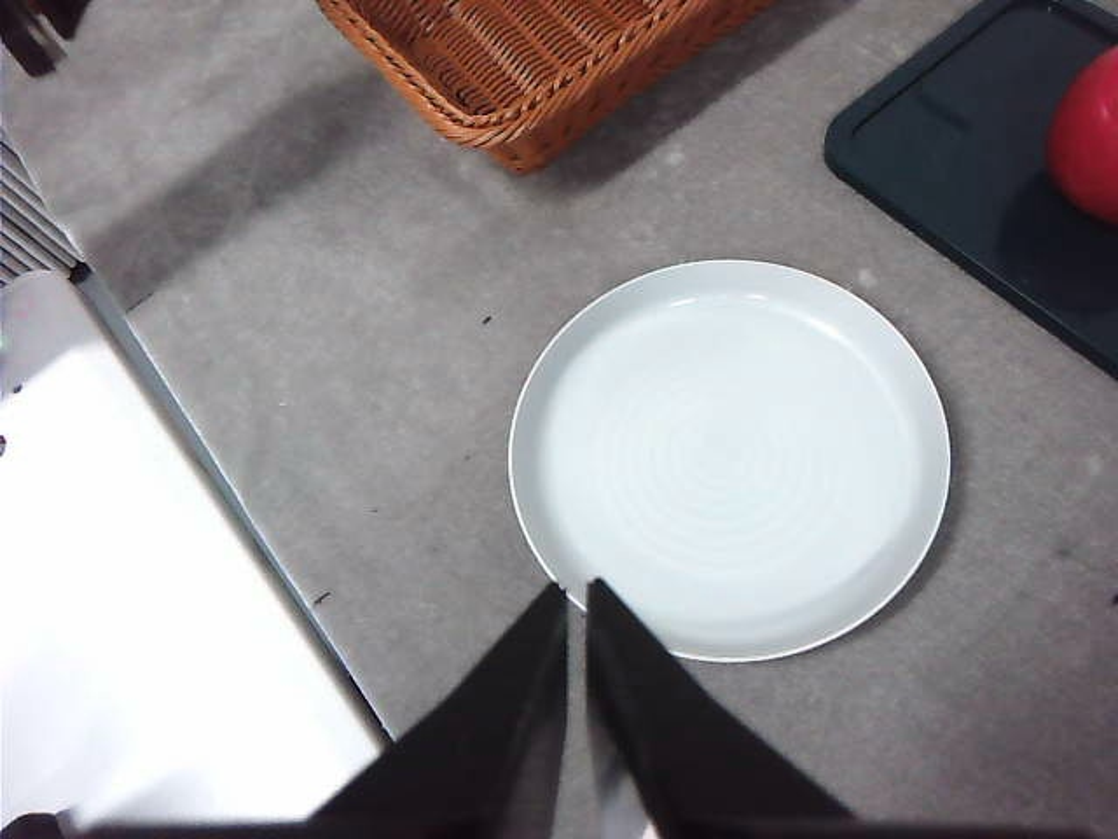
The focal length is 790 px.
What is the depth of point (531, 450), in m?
0.363
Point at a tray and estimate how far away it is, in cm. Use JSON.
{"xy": [980, 142], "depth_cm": 39.4}
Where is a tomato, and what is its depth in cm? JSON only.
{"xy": [1090, 137], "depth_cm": 32.8}
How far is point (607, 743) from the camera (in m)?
0.099
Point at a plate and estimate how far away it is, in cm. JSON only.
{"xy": [732, 457], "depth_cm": 35.3}
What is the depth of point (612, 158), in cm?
43.9
